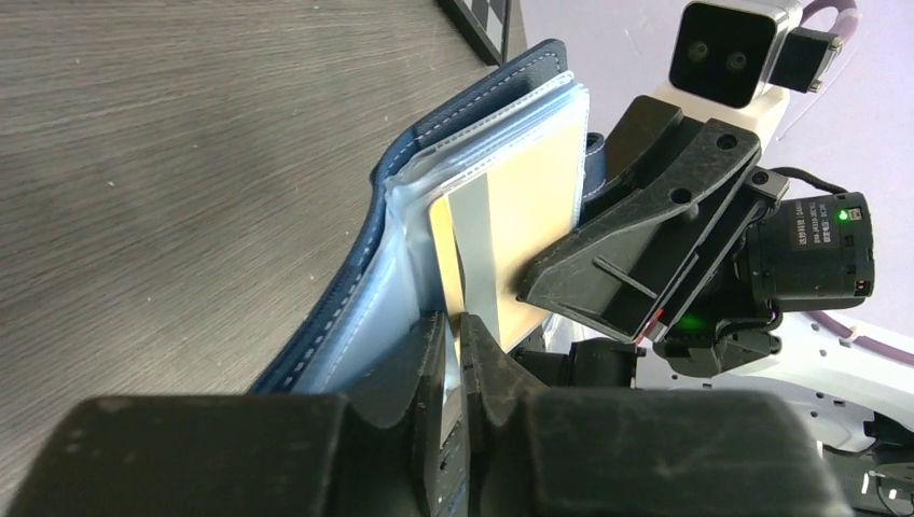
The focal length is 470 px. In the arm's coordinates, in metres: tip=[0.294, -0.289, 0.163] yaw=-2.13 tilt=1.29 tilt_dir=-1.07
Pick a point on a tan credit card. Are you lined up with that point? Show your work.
Tan credit card: at (502, 212)
Spot straight below the gripper: (180, 316)
Offset right in the picture ~ -0.012 m, after correcting for the viewing angle (in raw pixels, the point is right of the landing spot)
Offset up in the picture ~ 0.029 m
Picture right, in the arm's axes = (cos(yaw), sin(yaw)) = (cos(-2.13), sin(-2.13)) = (-0.531, -0.848)
Picture up, in the arm's axes = (-sin(yaw), cos(yaw)) = (0.848, -0.531)
Move = offset right * picture right + offset up * picture up = -0.012 * (-0.531, -0.848) + 0.029 * (0.848, -0.531) = (0.031, -0.005) m
New position = tip + move = (0.294, -0.289) + (0.031, -0.005) = (0.325, -0.294) m
Distance to move = sqrt(0.031**2 + (-0.005)**2) = 0.031 m
Lined up (within 0.02 m)? 0.031 >= 0.02, so no
